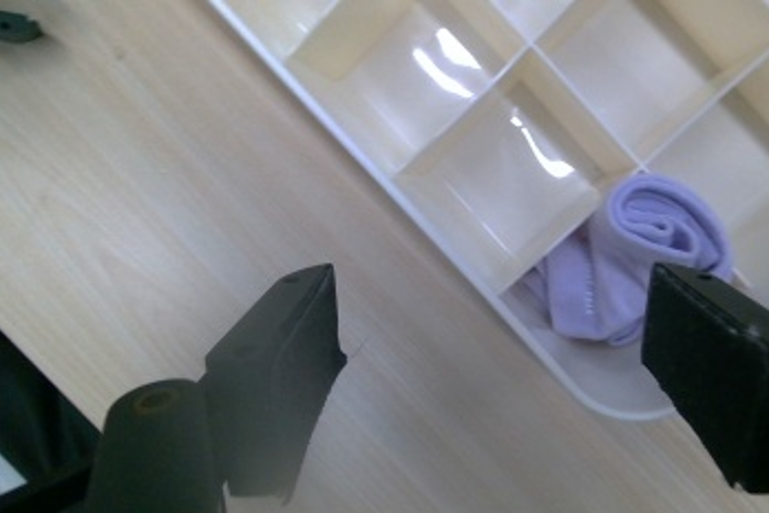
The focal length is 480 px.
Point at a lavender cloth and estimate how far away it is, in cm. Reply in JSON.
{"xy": [655, 226], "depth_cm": 14.8}
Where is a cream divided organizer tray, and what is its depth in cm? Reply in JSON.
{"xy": [765, 102], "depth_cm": 19.1}
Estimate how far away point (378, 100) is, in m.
0.21
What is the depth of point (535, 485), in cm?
23.5
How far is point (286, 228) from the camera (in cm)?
22.8
